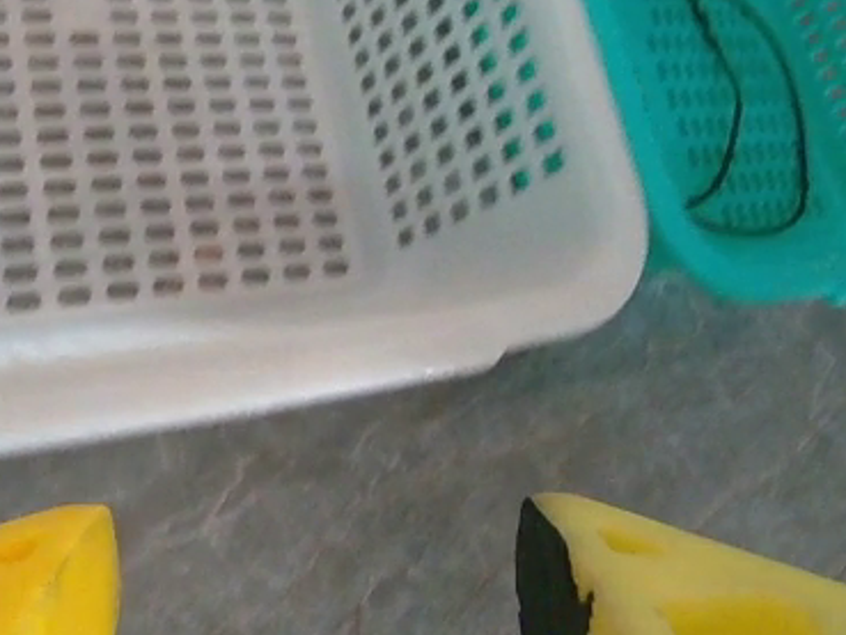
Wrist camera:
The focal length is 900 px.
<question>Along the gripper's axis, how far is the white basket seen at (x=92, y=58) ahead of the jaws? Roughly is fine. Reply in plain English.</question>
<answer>The remaining forward travel before the fingers are even with the white basket is 25cm.</answer>
